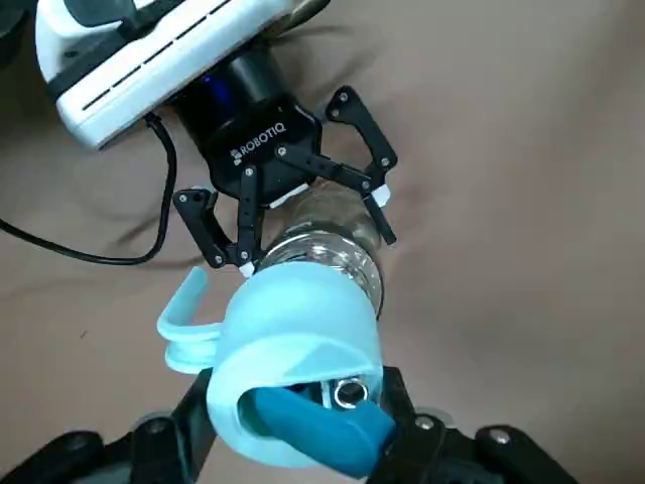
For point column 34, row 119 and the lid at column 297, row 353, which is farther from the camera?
Point column 34, row 119, I'd say.
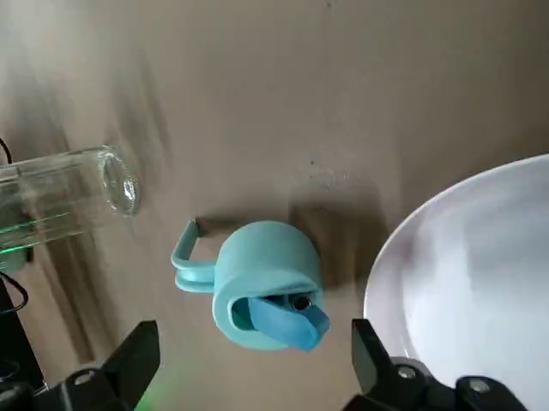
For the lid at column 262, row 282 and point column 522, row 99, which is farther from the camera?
The lid at column 262, row 282, I'd say.
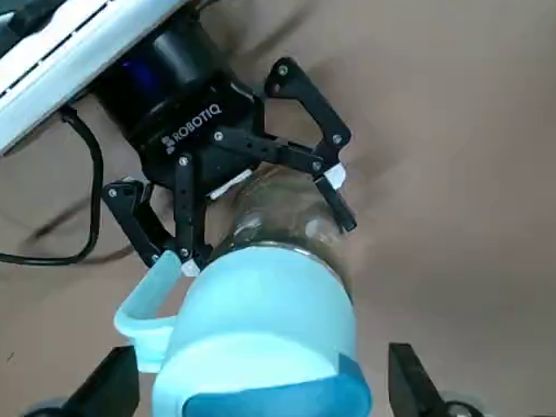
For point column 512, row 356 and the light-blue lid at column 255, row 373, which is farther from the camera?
Point column 512, row 356, I'd say.
